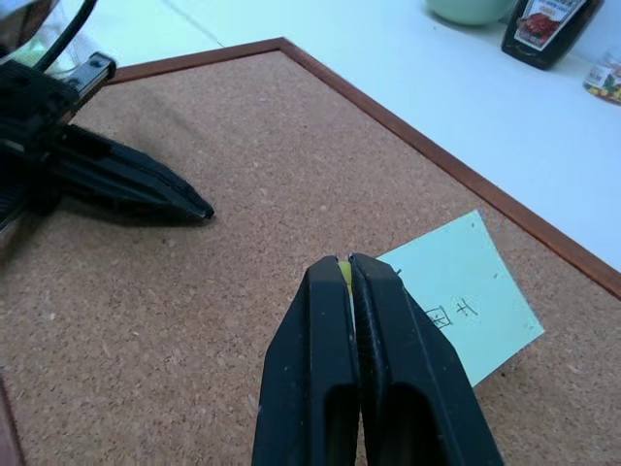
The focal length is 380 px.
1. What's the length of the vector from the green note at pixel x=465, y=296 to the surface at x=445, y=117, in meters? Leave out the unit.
0.247
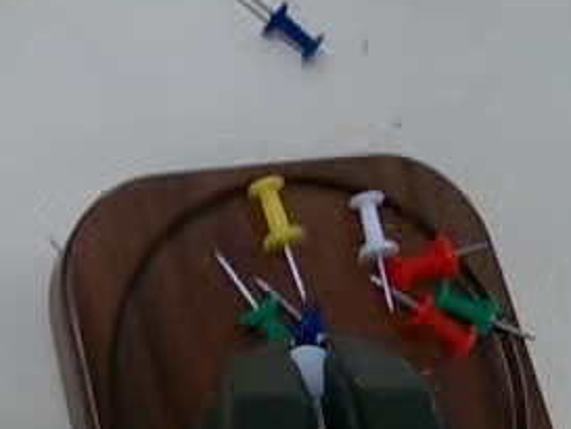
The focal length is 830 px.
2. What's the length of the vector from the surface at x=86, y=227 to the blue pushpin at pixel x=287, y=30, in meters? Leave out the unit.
0.075
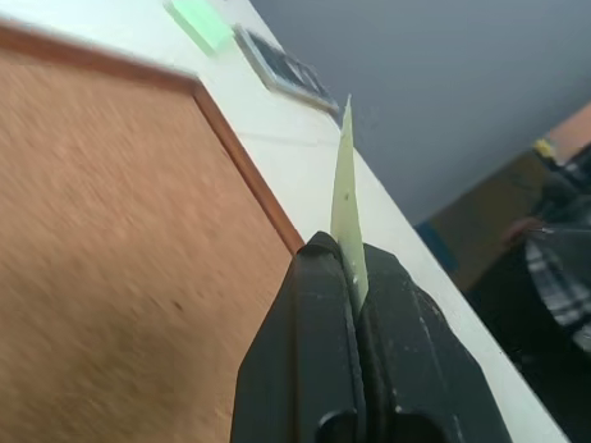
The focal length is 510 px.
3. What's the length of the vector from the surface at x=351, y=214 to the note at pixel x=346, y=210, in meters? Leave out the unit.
0.002
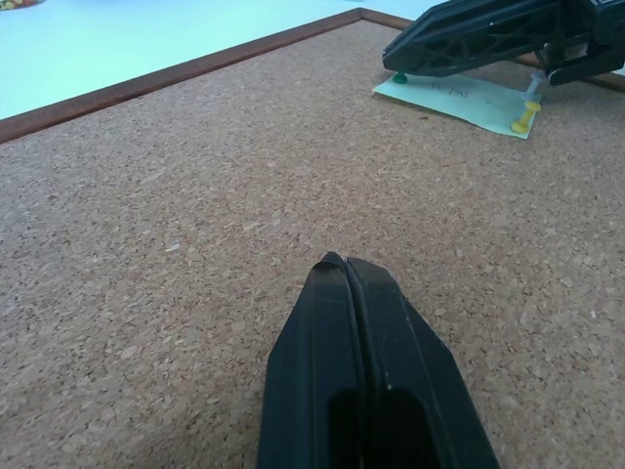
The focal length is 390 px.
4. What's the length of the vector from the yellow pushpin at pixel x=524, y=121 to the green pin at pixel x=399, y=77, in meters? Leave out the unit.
0.069
